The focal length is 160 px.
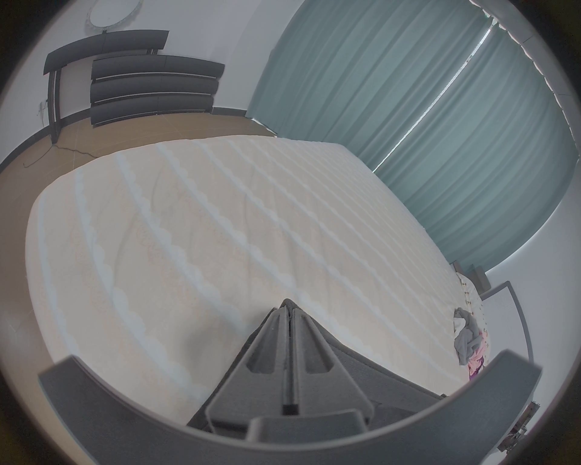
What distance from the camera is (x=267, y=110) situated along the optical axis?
1.583 meters

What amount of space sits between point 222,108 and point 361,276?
7.088 feet

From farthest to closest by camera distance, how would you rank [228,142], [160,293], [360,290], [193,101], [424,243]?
[193,101], [424,243], [228,142], [360,290], [160,293]

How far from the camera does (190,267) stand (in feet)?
0.503

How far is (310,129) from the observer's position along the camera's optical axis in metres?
1.435

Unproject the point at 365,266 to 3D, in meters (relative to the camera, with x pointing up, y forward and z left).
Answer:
(-0.072, 0.306, -0.157)

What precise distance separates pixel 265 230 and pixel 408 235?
686mm

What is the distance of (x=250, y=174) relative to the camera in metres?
0.304

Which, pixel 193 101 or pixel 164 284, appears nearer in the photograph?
pixel 164 284

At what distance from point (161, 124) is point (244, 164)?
4.596ft

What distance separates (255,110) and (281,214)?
2.097 metres

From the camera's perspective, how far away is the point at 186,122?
111.6 cm

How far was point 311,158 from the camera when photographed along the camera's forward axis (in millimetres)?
537

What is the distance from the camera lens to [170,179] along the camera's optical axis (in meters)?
0.199

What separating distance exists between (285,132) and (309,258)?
5.920ft

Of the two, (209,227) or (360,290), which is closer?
(209,227)

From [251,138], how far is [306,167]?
187 millimetres

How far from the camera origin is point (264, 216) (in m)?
0.256

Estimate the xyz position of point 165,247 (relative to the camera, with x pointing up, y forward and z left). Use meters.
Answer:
(-0.018, 0.149, 0.142)

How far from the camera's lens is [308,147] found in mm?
622

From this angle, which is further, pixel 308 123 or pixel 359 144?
pixel 308 123

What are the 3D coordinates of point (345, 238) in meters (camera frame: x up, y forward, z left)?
(-0.014, 0.331, -0.120)

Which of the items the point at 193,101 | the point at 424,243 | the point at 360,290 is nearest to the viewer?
the point at 360,290
